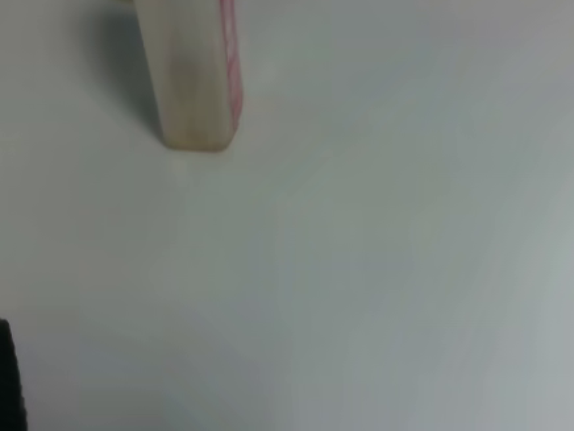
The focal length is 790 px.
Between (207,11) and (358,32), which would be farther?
(358,32)

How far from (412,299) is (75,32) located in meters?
0.263

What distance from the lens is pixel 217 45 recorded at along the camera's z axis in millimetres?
377

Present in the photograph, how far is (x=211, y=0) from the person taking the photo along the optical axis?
0.354 metres

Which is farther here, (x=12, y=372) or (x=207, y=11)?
(x=207, y=11)

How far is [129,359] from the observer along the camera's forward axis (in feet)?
1.205

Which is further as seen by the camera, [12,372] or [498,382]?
[498,382]

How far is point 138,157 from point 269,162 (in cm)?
7.0

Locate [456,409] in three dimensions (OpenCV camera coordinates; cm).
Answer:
(7.6, 8.7, 35.6)

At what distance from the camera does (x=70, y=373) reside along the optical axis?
14.30 inches

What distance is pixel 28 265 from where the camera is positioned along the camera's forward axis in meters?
0.394

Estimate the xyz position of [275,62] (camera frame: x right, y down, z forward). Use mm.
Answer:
(-7, -92, 475)

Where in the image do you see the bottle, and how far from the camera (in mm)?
(186,27), 360 mm

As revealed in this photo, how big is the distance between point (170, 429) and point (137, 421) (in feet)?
0.048

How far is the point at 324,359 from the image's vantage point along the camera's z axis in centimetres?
36.8

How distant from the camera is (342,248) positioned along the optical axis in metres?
0.402

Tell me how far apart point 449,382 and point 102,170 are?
0.688ft

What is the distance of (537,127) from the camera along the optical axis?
0.450m
